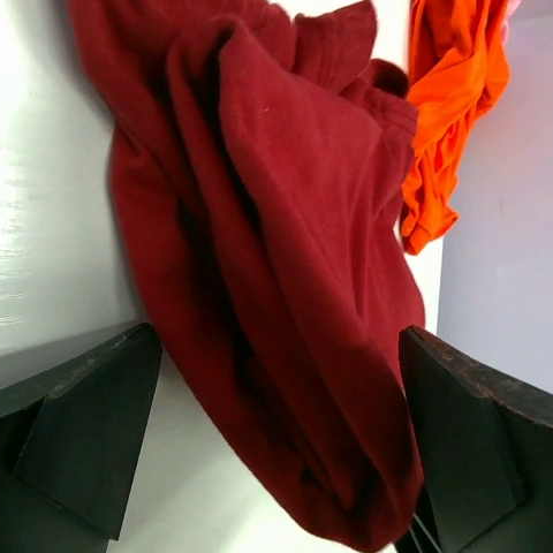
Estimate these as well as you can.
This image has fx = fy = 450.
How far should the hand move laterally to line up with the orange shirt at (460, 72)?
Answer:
right: 0.146 meters
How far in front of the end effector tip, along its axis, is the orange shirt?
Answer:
0.299 meters
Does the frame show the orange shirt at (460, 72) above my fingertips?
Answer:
yes
